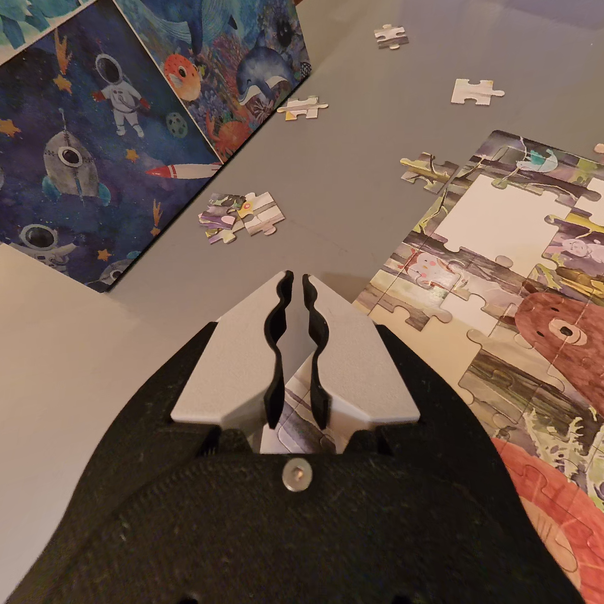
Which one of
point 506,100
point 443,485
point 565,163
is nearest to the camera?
point 443,485

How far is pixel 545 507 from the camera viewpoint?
0.391ft

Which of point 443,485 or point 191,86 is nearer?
point 443,485

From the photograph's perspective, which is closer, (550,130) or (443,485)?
(443,485)

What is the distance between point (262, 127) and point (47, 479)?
12.48 inches

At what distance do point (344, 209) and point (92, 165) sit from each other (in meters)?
0.176

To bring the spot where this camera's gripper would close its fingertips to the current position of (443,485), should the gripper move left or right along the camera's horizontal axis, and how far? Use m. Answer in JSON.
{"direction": "right", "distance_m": 0.027}

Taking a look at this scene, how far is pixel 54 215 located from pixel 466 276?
269 mm

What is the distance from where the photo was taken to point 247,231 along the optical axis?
0.205 m

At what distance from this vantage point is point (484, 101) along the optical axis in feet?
0.731

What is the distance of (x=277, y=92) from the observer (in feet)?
0.816

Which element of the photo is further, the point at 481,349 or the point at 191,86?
the point at 191,86

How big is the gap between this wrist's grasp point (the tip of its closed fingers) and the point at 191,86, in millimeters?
178

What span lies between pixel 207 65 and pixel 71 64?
0.301ft

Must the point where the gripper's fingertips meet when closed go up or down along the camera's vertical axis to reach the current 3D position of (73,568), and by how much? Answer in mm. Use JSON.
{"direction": "down", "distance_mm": 56}

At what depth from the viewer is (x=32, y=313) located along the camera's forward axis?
0.202m

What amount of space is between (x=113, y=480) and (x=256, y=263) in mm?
156

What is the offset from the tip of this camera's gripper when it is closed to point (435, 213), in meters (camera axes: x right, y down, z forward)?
(0.099, -0.052, 0.035)

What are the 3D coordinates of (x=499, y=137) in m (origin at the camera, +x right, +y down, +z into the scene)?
(0.161, -0.134, 0.206)

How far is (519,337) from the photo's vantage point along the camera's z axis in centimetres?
14.8

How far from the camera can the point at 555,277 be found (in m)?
0.158

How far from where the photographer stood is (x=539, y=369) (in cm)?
14.1

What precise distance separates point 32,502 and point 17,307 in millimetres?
146

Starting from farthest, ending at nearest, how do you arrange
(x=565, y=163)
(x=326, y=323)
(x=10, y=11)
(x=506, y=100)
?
(x=506, y=100)
(x=565, y=163)
(x=10, y=11)
(x=326, y=323)

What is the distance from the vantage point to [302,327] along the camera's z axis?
16.9 cm

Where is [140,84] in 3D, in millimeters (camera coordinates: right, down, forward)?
(-110, -148, 172)

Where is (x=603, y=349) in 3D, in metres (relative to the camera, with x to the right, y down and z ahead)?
(0.167, 0.026, 0.140)
